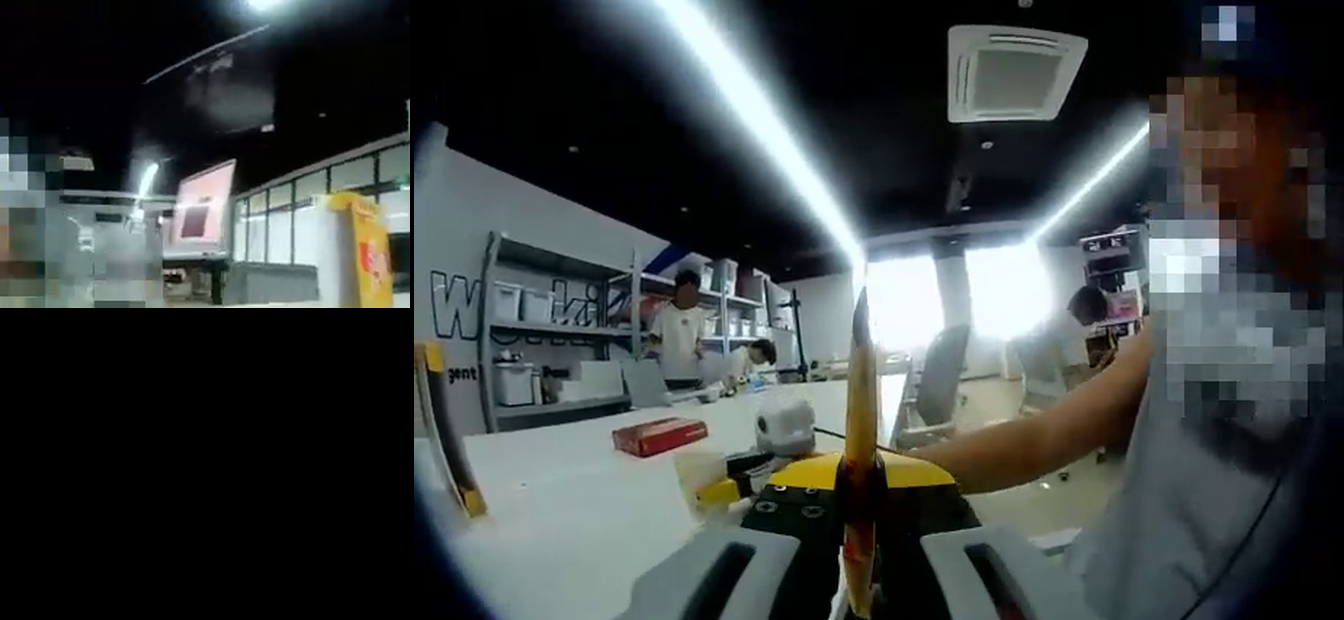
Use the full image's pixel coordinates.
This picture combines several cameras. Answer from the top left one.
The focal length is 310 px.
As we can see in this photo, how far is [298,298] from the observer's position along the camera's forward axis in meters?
2.000

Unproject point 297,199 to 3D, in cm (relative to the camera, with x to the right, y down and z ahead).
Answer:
(161.3, 79.1, 518.4)

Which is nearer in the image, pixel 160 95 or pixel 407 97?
pixel 160 95

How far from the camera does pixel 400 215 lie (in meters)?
3.203

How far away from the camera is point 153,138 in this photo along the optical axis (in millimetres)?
1067

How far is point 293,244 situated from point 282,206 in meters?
0.730

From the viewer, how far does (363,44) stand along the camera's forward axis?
2350 mm

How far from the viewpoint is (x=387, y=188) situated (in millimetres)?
3523

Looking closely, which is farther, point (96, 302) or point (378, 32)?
point (378, 32)

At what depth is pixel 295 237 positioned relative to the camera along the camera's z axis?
16.448 ft

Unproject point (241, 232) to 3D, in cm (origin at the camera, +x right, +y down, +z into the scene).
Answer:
(71.4, 151.1, 580.4)

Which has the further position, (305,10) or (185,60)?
(305,10)

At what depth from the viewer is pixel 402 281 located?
2.249 m

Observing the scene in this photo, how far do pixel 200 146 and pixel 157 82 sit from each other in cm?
40.1

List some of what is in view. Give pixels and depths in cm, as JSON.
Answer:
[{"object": "yellow coffee pouch", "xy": [359, 256], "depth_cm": 42.4}]

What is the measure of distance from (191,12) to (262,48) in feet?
5.881

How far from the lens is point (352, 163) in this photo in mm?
4265

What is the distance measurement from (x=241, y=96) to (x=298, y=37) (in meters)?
1.994
